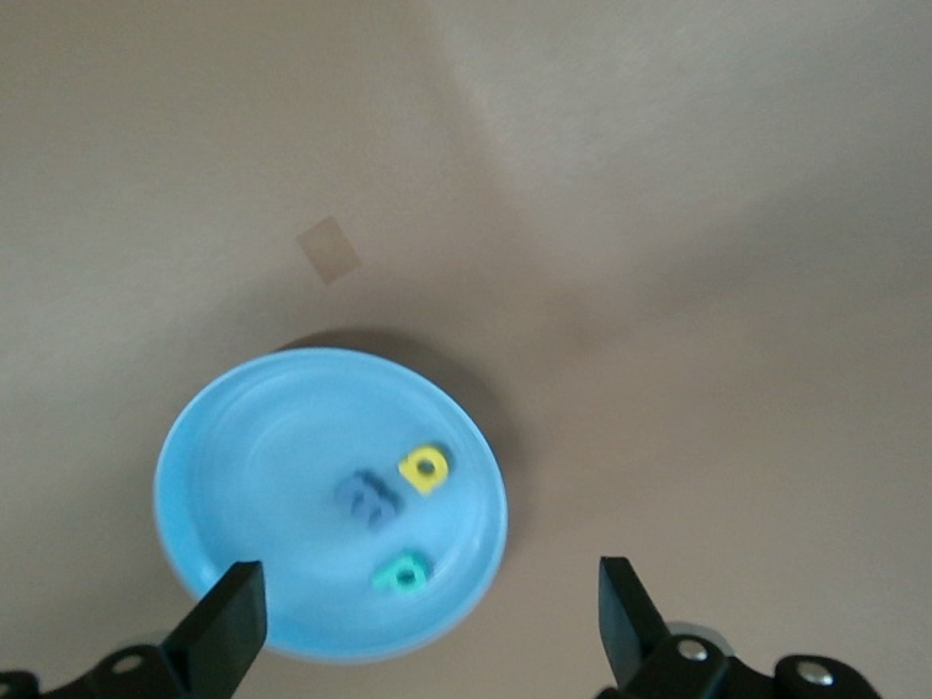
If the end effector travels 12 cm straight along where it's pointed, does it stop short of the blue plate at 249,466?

yes

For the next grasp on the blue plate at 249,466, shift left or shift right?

It's left for the blue plate at 249,466.

